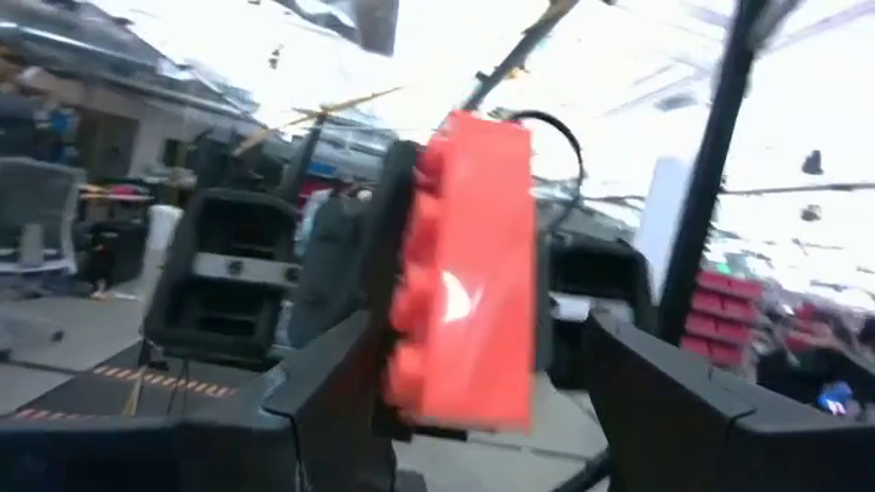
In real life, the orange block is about 68 millimeters long.
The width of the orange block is 28 millimeters.
